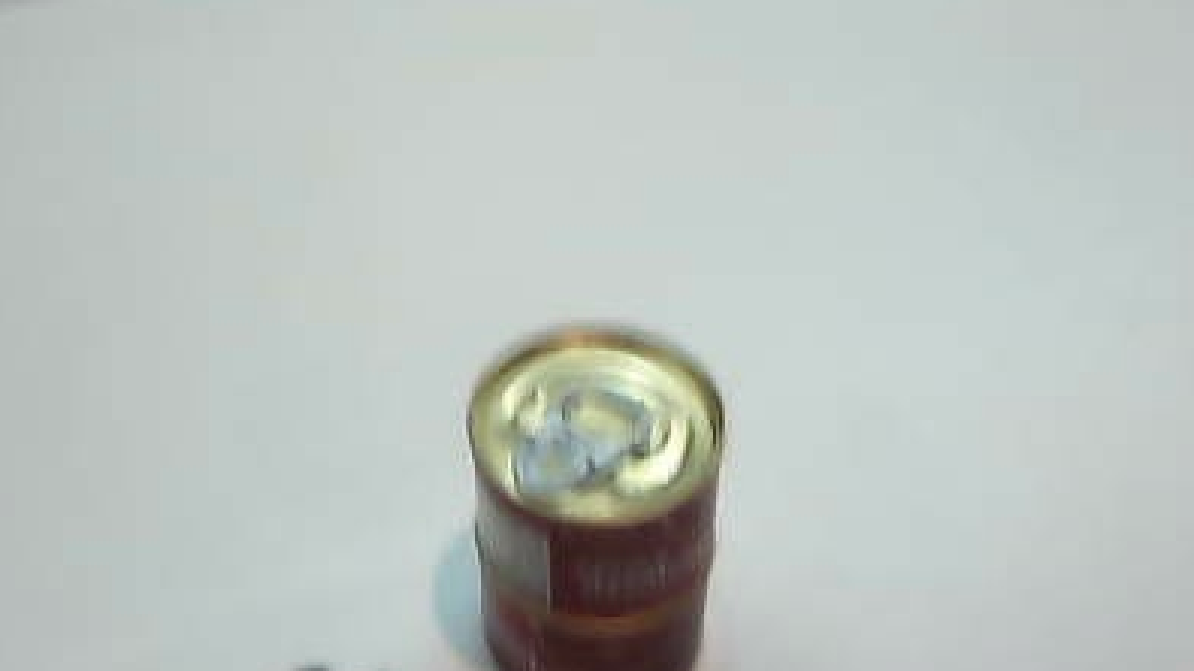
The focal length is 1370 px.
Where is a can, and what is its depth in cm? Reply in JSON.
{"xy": [593, 421], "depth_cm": 28.8}
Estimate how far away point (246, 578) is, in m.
0.34
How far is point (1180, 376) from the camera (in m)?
0.39
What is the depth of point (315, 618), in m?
0.34
